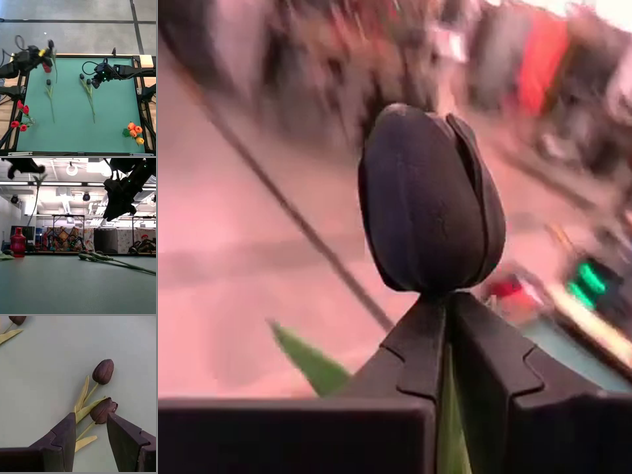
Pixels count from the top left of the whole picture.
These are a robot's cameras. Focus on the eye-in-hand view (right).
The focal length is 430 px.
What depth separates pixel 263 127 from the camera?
12.213 ft

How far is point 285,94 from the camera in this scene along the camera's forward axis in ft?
12.008

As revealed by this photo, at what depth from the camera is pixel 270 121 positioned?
150.77 inches

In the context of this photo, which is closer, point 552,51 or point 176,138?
point 176,138

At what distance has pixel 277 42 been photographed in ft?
11.389

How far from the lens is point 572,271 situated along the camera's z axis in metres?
2.244

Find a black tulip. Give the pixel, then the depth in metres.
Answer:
(431, 198), 0.093 metres

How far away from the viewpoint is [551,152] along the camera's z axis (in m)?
5.584

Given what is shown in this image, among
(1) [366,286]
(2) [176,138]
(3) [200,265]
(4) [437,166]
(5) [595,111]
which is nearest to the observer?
(4) [437,166]

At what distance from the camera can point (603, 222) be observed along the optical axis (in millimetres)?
4167

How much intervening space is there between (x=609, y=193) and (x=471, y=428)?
5.632m

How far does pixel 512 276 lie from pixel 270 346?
102.4cm

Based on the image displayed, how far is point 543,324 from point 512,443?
2.430 ft

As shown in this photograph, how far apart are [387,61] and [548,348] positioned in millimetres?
3321

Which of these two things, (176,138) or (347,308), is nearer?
(347,308)

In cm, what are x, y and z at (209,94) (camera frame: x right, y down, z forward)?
(-170.7, -132.1, 399.7)

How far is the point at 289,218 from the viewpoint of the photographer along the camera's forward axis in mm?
2547

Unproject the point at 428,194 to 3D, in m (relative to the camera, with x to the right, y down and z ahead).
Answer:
(0.007, -0.009, 0.093)
